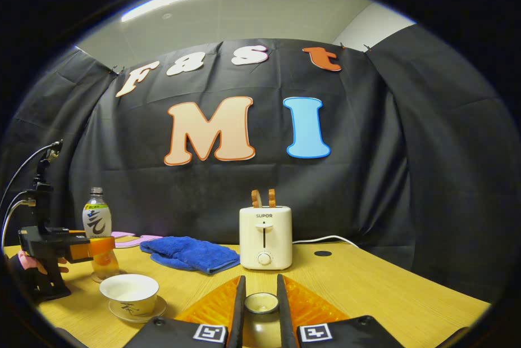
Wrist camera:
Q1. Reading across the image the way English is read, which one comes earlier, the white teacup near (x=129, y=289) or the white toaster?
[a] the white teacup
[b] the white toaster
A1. a

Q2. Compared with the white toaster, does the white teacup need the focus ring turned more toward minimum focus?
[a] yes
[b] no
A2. a

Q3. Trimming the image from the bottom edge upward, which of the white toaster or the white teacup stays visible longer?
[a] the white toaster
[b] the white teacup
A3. a

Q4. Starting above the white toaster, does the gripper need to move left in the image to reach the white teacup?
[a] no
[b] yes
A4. b

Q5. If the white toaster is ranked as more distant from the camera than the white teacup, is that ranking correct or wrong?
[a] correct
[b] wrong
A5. a

